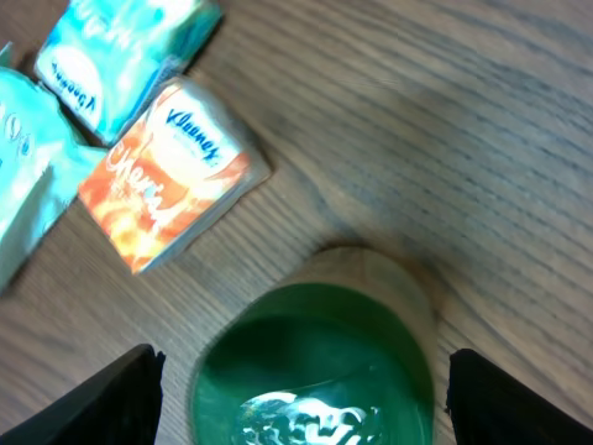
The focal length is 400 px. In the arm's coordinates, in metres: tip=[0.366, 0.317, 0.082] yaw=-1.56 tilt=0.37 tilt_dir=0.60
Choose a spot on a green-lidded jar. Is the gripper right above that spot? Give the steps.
Green-lidded jar: pixel (311, 377)
Going straight down, the gripper lands at: (314, 368)
Gap right in the image ≈ 0.001 m
Gap up in the image ≈ 0.002 m
Image right, in the arm's axes = (cos(yaw), sin(yaw)) = (cos(-1.56), sin(-1.56)) = (0.011, -1.000)
Image up, in the arm's axes = (-sin(yaw), cos(yaw)) = (1.000, 0.011)
Move = gap right · image right + gap up · image up = 0.001 · (0.011, -1.000) + 0.002 · (1.000, 0.011) = (0.002, -0.001) m
New position = tip + move = (0.366, 0.317) + (0.002, -0.001) = (0.368, 0.316) m
Distance to move = √(0.002² + (-0.001)²) = 0.002 m
Lined up (within 0.02 m)? 0.002 < 0.02, so yes
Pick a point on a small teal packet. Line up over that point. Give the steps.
Small teal packet: pixel (122, 43)
Going straight down, the gripper lands at: (314, 368)
Gap right in the image ≈ -0.093 m
Gap up in the image ≈ 0.097 m
Image right, in the arm's axes = (cos(yaw), sin(yaw)) = (cos(-1.56), sin(-1.56)) = (0.011, -1.000)
Image up, in the arm's axes = (-sin(yaw), cos(yaw)) = (1.000, 0.011)
Move = gap right · image right + gap up · image up = -0.093 · (0.011, -1.000) + 0.097 · (1.000, 0.011) = (0.096, 0.094) m
New position = tip + move = (0.366, 0.317) + (0.096, 0.094) = (0.462, 0.411) m
Distance to move = √(0.096² + 0.094²) = 0.134 m
Lined up before moving (within 0.02 m)? 0.134 ≥ 0.02, so no
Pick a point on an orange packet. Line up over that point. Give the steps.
Orange packet: pixel (183, 166)
Going straight down, the gripper lands at: (314, 368)
Gap right in the image ≈ -0.065 m
Gap up in the image ≈ 0.048 m
Image right, in the arm's axes = (cos(yaw), sin(yaw)) = (cos(-1.56), sin(-1.56)) = (0.011, -1.000)
Image up, in the arm's axes = (-sin(yaw), cos(yaw)) = (1.000, 0.011)
Move = gap right · image right + gap up · image up = -0.065 · (0.011, -1.000) + 0.048 · (1.000, 0.011) = (0.047, 0.066) m
New position = tip + move = (0.366, 0.317) + (0.047, 0.066) = (0.413, 0.383) m
Distance to move = √(0.047² + 0.066²) = 0.081 m
Lined up before moving (within 0.02 m)? 0.081 ≥ 0.02, so no
